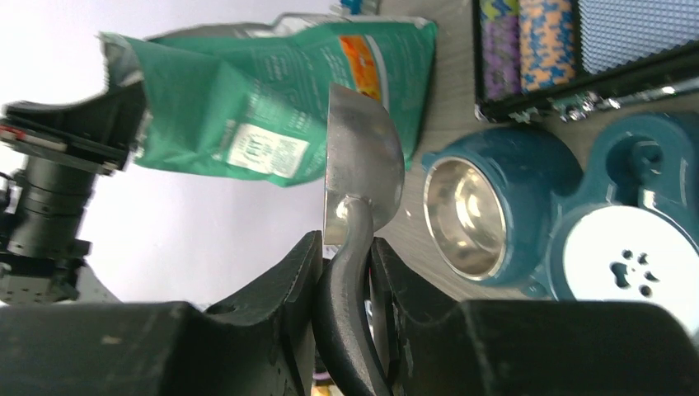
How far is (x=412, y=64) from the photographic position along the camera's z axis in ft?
1.425

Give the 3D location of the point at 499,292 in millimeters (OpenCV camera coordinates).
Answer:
(161, 101, 384)

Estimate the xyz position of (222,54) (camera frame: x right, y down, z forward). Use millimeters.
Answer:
(-113, -126, 311)

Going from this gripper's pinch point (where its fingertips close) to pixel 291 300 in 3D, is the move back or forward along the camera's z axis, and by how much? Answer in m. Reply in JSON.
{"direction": "back", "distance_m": 0.071}

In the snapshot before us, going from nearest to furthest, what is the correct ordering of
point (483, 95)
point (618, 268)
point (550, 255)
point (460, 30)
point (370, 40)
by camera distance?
point (618, 268)
point (550, 255)
point (483, 95)
point (370, 40)
point (460, 30)

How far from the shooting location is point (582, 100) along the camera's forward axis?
0.829 feet

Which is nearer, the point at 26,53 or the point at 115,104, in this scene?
the point at 115,104

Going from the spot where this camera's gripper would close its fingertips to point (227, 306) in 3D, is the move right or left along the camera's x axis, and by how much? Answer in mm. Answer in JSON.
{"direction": "left", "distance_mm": 22}

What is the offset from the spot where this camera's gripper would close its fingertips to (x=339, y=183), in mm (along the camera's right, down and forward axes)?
(-2, -24, 12)

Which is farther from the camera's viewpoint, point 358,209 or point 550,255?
point 550,255

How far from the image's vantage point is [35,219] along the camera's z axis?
1.141 feet

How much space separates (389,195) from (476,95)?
0.229m

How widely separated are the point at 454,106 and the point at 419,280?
0.391 m

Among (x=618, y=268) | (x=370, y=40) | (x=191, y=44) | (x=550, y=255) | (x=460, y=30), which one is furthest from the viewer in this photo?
(x=460, y=30)

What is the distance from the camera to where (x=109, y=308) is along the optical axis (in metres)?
0.033

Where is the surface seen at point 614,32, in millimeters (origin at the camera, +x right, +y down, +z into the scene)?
(176, -111, 236)

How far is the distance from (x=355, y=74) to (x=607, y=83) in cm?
22.0

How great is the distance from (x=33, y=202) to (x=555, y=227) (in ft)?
1.557

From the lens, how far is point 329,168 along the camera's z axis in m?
0.163

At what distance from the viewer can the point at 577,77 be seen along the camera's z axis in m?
0.261

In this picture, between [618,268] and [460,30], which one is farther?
[460,30]

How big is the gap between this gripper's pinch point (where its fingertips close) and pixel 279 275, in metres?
0.057

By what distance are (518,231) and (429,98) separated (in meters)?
0.263

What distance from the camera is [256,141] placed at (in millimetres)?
352

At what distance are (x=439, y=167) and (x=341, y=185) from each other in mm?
220

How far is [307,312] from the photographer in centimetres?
9.9

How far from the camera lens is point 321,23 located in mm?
367
